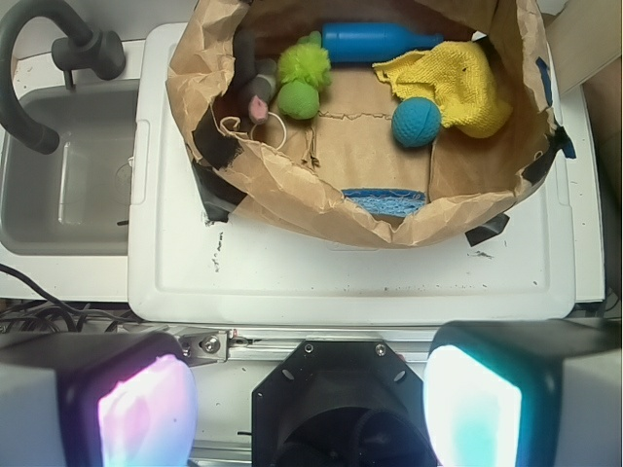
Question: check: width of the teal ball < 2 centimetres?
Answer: no

